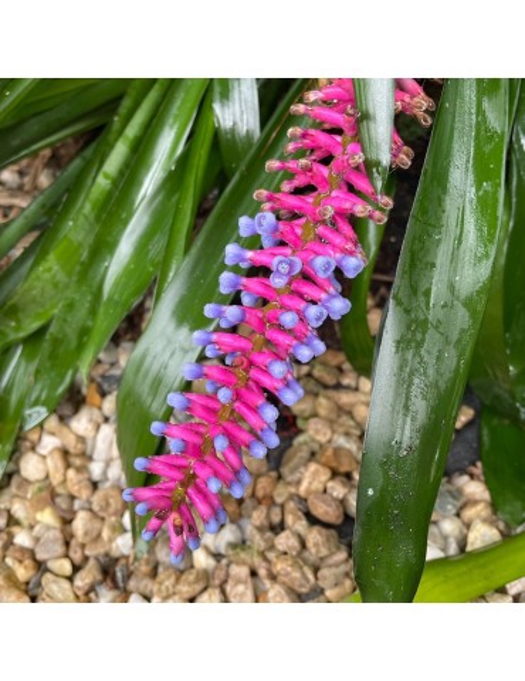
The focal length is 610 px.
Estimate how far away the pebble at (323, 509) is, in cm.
32.6
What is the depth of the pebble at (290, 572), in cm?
31.2
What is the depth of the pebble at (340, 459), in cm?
33.7
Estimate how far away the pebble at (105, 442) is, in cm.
35.7
